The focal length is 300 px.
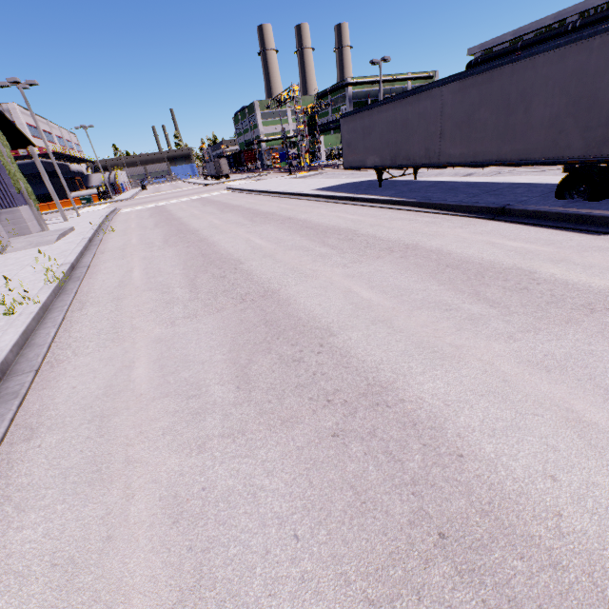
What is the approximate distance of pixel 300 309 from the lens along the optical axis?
17.2ft

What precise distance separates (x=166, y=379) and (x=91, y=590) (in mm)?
2223

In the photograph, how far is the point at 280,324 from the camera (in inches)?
193

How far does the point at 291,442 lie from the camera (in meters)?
2.83

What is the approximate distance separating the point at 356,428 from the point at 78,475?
2.64m

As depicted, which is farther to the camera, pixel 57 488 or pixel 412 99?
pixel 412 99

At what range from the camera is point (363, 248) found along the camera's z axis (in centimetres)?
778

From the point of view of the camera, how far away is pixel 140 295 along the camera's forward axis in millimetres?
7047

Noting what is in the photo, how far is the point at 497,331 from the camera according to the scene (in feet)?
12.8

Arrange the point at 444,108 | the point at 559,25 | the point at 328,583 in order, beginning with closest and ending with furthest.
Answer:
the point at 328,583 < the point at 444,108 < the point at 559,25

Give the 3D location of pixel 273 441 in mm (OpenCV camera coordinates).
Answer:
(-293, 1293, 2883)

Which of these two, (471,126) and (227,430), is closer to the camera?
(227,430)

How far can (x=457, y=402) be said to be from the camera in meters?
2.97

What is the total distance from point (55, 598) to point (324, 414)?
229 cm

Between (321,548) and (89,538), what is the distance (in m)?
1.78

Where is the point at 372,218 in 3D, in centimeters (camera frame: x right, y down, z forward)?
(240, -304, 1075)

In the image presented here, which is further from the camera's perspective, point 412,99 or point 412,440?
point 412,99

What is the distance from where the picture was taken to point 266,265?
7727 millimetres

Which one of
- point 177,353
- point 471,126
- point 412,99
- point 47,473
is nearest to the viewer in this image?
point 47,473

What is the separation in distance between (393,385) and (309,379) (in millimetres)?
950

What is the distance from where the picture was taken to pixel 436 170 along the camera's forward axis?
2025 centimetres

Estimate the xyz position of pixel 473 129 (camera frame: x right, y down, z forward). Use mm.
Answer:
(5569, -5757, 10039)

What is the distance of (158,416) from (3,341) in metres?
3.90
